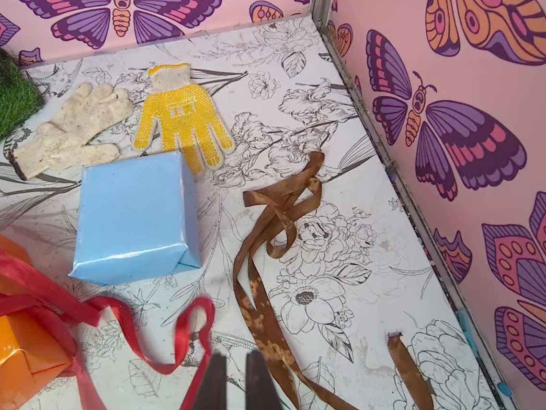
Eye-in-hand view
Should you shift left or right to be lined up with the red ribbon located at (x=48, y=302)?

left

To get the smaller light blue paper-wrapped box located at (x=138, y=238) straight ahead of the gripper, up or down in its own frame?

down

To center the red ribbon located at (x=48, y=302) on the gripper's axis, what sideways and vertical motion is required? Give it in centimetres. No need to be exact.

left by 22 cm / down by 19 cm

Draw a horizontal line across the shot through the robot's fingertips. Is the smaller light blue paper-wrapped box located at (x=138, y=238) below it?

no

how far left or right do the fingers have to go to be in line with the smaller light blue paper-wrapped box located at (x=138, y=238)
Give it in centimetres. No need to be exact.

left by 11 cm

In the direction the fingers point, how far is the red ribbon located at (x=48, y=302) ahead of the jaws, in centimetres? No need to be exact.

22 cm

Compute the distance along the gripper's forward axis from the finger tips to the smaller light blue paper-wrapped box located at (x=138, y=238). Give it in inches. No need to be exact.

10 in

